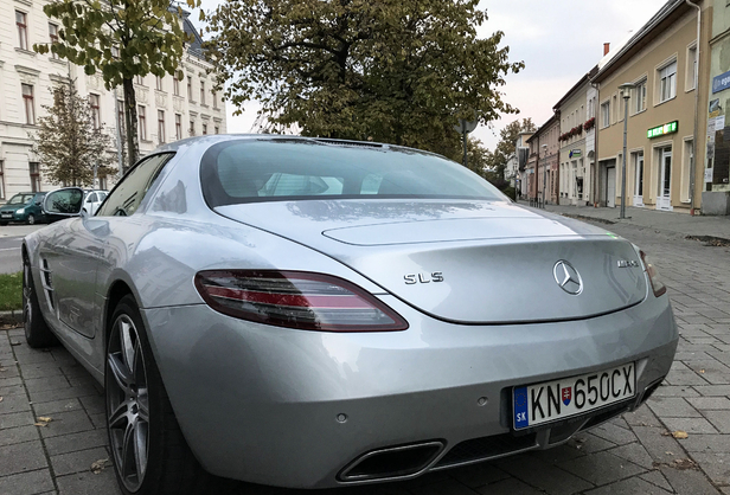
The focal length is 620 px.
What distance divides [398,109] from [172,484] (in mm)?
17909

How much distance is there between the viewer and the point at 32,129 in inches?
1232

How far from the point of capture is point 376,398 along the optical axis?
5.19 feet

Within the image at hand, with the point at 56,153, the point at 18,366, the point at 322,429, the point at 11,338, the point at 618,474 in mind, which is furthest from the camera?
the point at 56,153

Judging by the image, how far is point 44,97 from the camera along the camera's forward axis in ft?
105

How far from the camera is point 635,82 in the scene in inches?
1042

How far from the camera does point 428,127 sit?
63.0ft

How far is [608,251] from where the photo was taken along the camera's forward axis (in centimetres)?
209

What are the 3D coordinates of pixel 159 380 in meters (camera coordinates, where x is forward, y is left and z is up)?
(1.93, 0.64, -0.42)

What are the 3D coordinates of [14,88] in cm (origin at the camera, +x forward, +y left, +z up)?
(3033, 1722, 784)

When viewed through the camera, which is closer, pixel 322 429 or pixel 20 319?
pixel 322 429

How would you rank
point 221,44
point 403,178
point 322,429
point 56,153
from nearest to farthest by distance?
point 322,429, point 403,178, point 221,44, point 56,153

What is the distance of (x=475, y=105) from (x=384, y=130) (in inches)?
117

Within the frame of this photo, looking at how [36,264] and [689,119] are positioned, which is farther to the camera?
[689,119]

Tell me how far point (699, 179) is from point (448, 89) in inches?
344

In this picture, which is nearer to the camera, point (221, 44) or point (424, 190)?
point (424, 190)

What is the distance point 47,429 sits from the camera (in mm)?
2873

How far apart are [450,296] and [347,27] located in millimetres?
18285

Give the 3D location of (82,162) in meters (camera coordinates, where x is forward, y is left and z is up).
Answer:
(29.27, 13.41, 4.02)

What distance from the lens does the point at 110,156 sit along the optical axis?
3646 centimetres

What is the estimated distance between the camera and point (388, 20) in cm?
1732

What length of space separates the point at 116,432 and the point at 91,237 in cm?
97

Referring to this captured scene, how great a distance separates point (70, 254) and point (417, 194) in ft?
5.80
